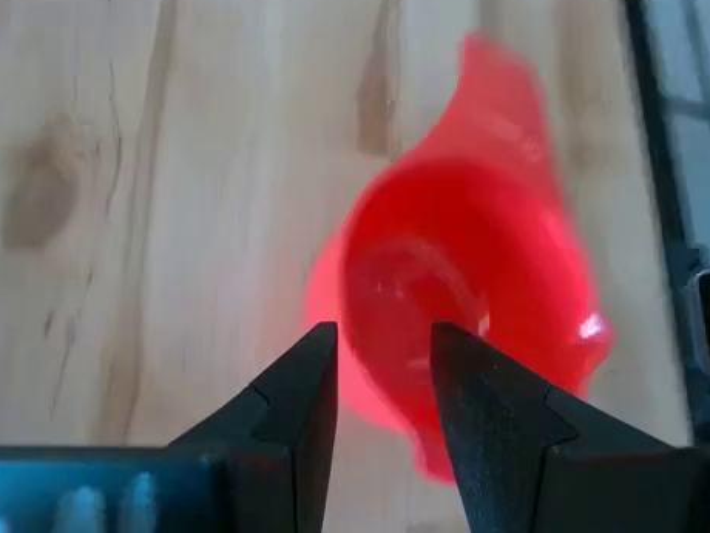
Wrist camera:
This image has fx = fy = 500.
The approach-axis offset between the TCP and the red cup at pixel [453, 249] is 6 cm.
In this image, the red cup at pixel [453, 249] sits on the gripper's right.
